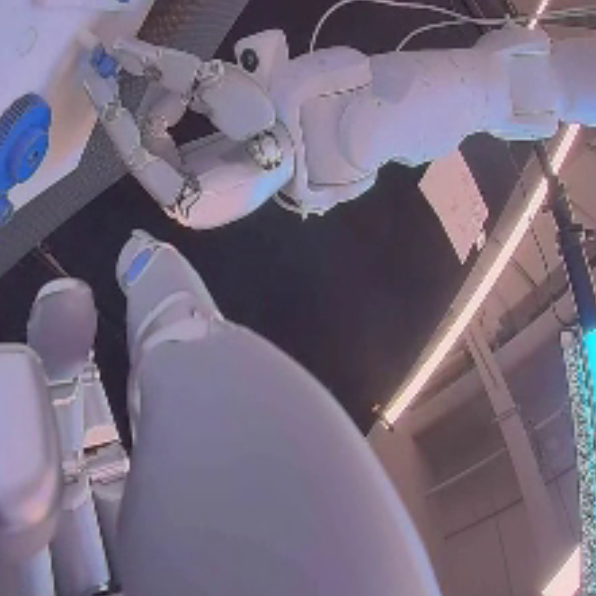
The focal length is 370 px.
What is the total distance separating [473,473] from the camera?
2.790m

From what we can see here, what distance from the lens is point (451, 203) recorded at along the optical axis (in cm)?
121.0

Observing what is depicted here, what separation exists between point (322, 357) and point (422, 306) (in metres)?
0.379

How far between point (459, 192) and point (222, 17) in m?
0.935

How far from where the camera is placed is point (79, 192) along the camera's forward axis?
0.428 meters

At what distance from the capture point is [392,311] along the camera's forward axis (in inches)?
46.68

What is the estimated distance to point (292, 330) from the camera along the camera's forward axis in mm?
1067

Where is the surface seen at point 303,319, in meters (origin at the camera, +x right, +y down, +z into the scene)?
(0.016, 0.050, 1.073)

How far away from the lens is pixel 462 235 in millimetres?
1248

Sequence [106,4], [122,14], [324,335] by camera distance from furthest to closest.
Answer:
1. [324,335]
2. [122,14]
3. [106,4]

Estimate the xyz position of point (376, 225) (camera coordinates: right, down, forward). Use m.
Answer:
(0.241, -0.177, 1.123)

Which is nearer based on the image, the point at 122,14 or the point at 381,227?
the point at 122,14

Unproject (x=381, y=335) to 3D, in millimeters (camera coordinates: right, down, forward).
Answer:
(271, 91, 1185)

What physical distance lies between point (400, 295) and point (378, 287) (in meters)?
0.087

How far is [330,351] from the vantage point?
3.709 ft

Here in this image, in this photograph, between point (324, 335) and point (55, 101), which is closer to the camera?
point (55, 101)

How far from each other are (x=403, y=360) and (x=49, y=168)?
1.145 m

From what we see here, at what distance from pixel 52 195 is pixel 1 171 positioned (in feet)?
0.608

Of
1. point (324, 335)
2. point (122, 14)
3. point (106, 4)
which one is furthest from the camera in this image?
point (324, 335)

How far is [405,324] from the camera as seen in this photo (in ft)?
3.975

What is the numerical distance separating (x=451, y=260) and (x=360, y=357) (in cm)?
42.7

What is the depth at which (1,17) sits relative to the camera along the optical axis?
0.395 feet

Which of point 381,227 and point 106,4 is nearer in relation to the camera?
point 106,4
